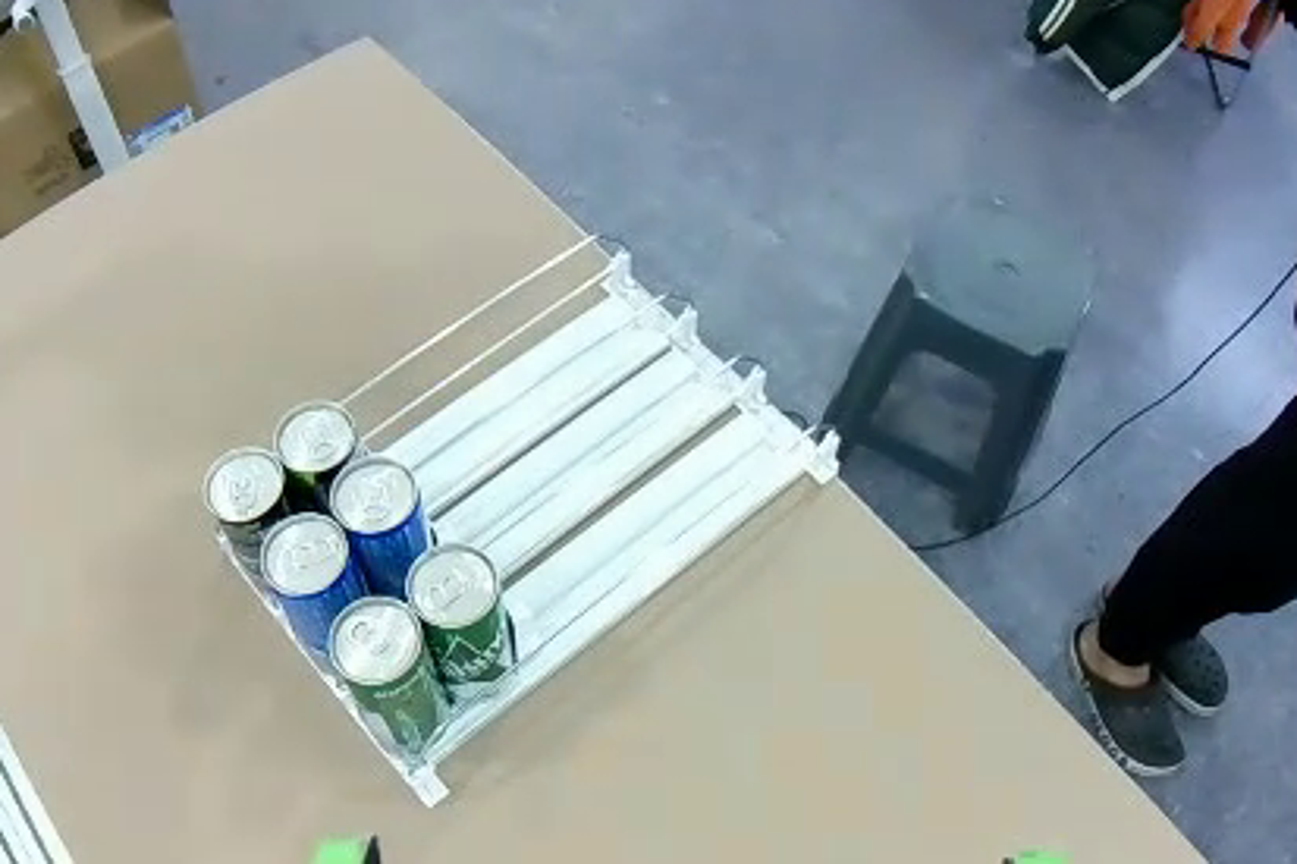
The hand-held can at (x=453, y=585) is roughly 4.3 cm across.
